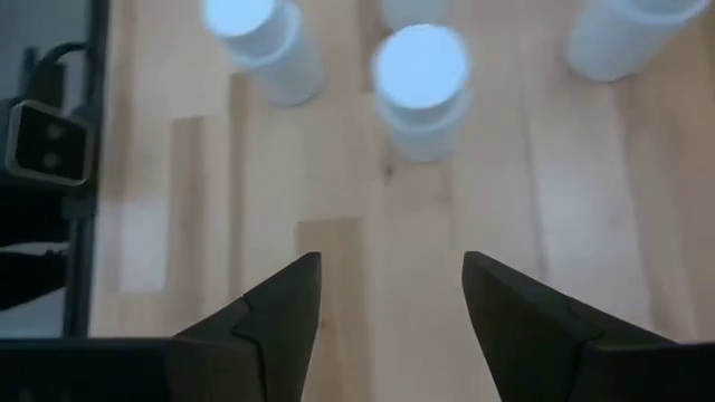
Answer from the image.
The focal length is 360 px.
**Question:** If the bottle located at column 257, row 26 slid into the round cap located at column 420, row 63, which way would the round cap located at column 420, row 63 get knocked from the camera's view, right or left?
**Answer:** right

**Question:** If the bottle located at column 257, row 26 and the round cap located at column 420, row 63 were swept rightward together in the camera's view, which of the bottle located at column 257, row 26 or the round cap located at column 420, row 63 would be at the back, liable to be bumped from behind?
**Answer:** the bottle

